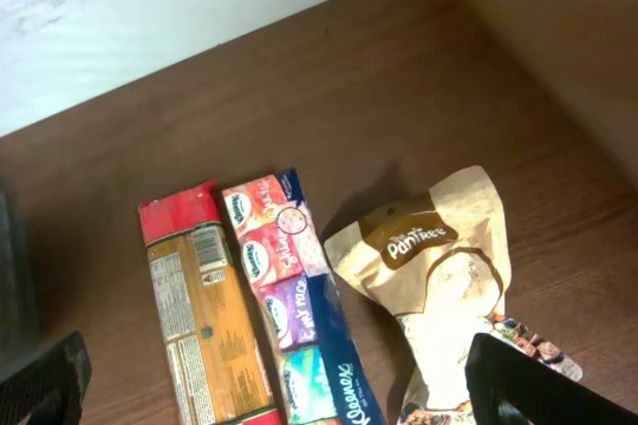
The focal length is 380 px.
### Tell me whether the jaws would still fall short of the multicolour pack at column 327, row 394 once pushed 100 mm along their axis.
Yes

### How far must the end effector travel sideways and vertically to aim directly at the multicolour pack at column 327, row 394 (millimeters)?
35 mm to the right, 167 mm down

